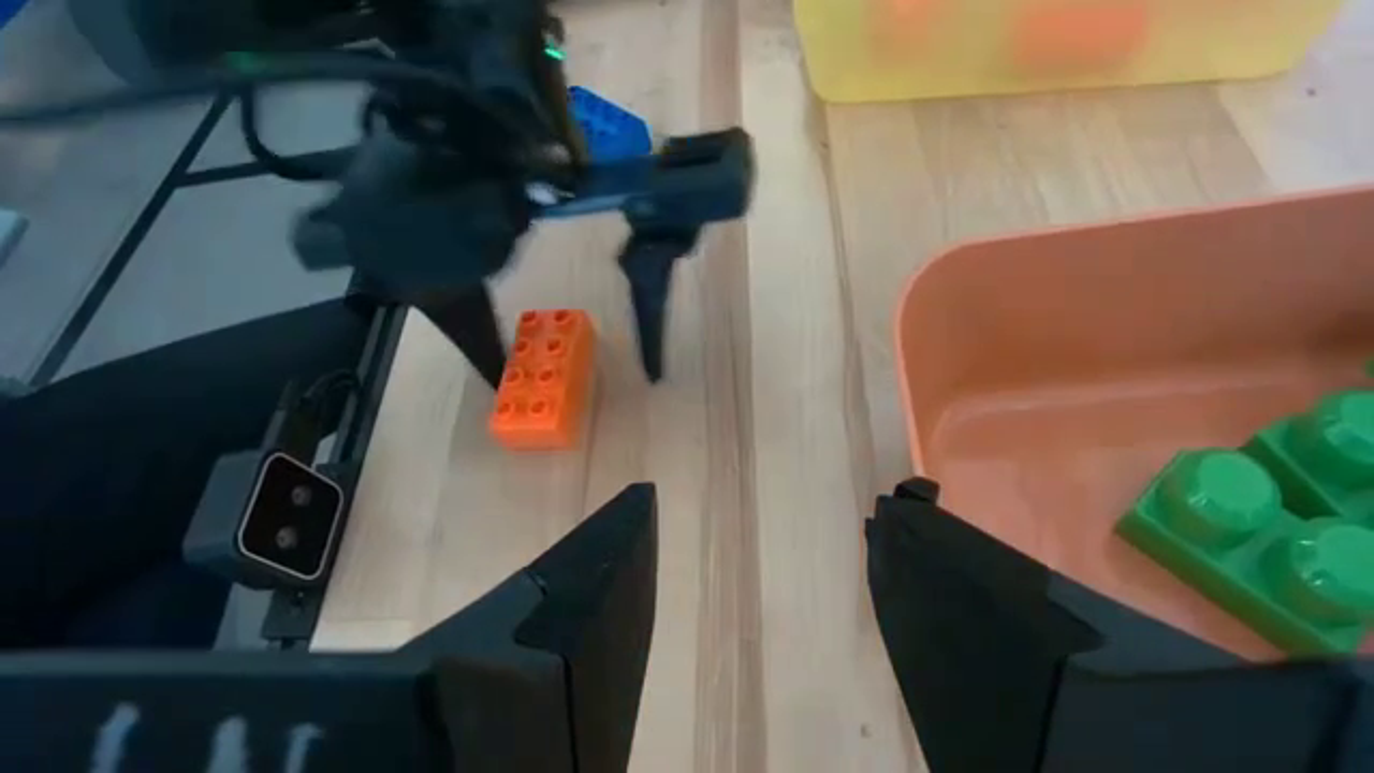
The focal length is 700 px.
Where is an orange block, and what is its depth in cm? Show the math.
Location: (546, 378)
Edge pixels: (529, 448), (567, 309)
Span in the image = sqrt((567 - 529)^2 + (448 - 309)^2) = 144 px
True span ≈ 6.6 cm
Distance from the camera = focal length * true span / span in the image = 700 * 6.6 / 144 = 32.1 cm
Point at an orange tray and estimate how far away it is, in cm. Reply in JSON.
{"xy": [1108, 344], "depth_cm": 25.2}
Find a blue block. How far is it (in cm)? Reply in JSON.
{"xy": [617, 136], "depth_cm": 38.2}
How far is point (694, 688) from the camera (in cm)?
24.1
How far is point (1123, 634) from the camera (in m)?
0.060
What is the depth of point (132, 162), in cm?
234.3
